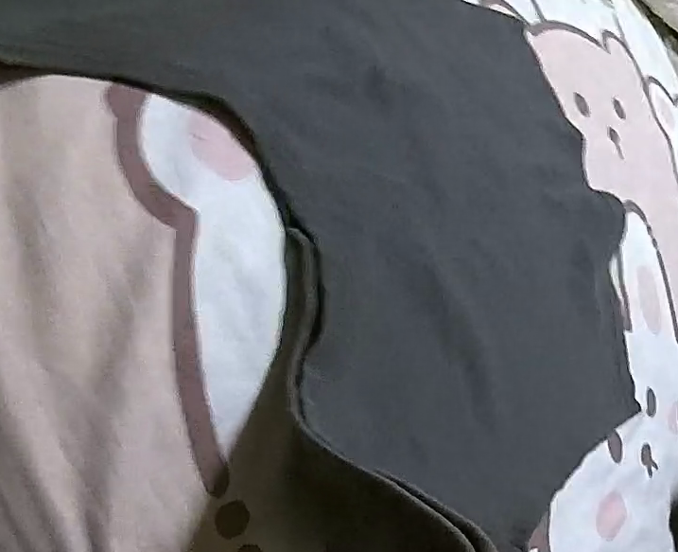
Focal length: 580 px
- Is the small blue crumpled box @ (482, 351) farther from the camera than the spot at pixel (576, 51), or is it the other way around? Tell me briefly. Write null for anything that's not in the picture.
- null
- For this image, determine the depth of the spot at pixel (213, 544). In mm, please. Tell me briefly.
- Looks like 186 mm.
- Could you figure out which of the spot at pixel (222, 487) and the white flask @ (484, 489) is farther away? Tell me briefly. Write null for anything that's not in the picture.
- null
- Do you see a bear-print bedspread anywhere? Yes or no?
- yes
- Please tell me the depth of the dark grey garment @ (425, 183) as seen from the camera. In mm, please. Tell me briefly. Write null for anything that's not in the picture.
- 301 mm, roughly.
